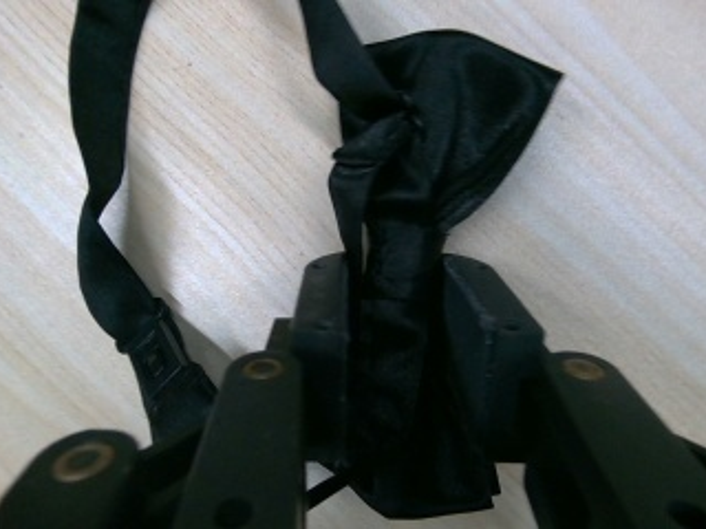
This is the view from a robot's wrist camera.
### Along the viewing direction, how far away is the surface at (343,508)? Use centimetres.
9.6 cm

### what depth is the surface at (662,223) at
Use centimetres.
10.8 cm

### Could you check which is nearer to the camera, the surface at (378,23) or the surface at (212,58)?
The surface at (378,23)

### distance the surface at (343,508) and the surface at (378,23)
Use centimetres.
9.9 cm

### Distance of the surface at (398,58) from the lens? Use centimetres.
9.1 cm

### Check: the surface at (188,342) nearer than 15 cm to camera? Return a boolean.
True

### Between the surface at (398,58) and the surface at (662,223), what's the distance? Use centimetres.
7.1 cm

